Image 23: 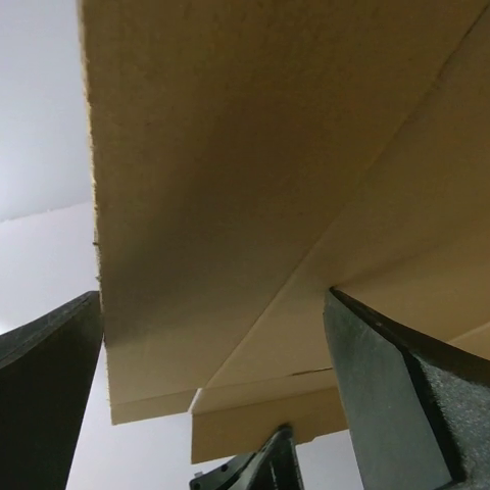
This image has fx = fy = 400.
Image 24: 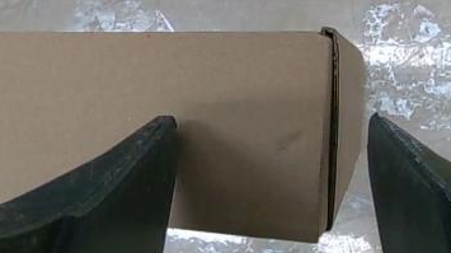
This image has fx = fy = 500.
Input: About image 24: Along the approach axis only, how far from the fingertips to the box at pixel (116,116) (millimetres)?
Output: 8 mm
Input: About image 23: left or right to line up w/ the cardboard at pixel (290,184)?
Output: right
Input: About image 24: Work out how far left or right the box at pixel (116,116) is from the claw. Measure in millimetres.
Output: left: 50 mm
